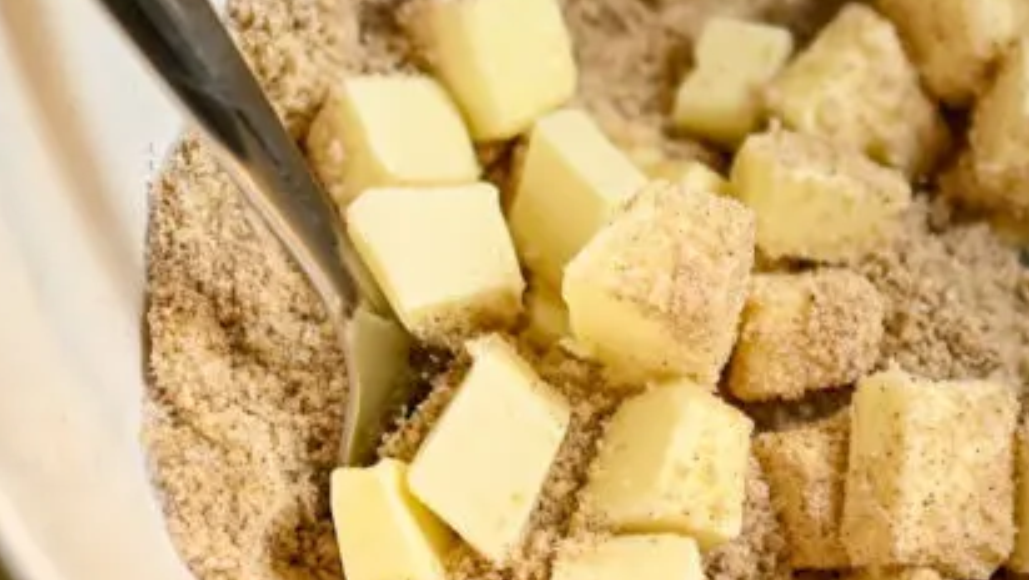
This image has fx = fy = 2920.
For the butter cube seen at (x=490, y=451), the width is 0.013 m.
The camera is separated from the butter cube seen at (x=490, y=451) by 0.286 m.
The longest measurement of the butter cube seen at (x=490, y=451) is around 0.020 m.
